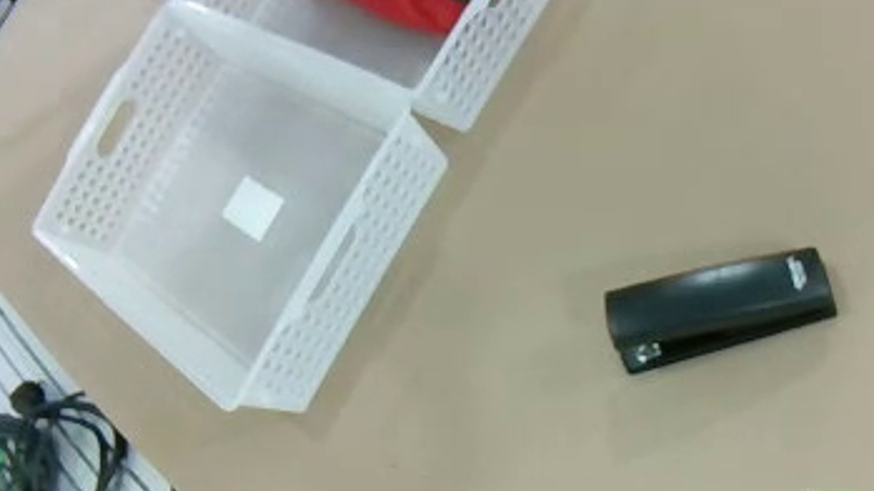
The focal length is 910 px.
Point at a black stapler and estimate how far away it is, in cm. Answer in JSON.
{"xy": [667, 321], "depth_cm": 45.5}
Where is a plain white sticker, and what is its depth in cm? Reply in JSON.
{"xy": [254, 204], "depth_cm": 65.1}
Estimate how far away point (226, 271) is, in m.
0.641
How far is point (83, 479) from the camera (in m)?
0.825
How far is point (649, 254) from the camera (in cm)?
51.8
